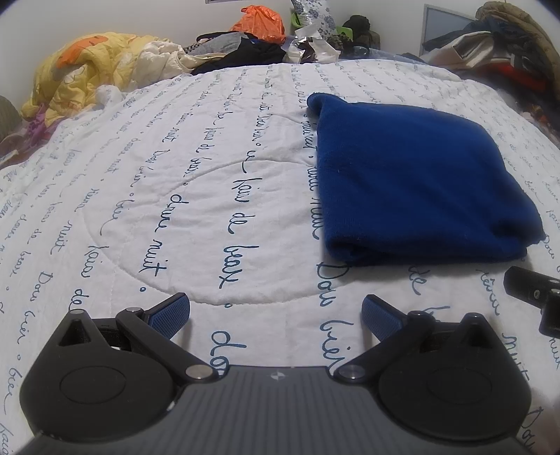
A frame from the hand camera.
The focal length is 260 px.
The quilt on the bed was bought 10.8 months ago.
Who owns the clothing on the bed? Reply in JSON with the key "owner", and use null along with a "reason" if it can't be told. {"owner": null, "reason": "The photo does not show who owns the clothing."}
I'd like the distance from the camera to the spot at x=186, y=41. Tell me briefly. 162.0 cm.
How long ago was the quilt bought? The quilt was bought 10.8 months ago.
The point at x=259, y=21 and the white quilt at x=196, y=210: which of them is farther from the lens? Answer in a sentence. The more distant is the point at x=259, y=21.
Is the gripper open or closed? Open
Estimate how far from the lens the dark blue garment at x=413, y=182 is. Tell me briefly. Looks like 18.8 cm.
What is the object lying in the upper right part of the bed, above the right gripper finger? A folded dark blue garment
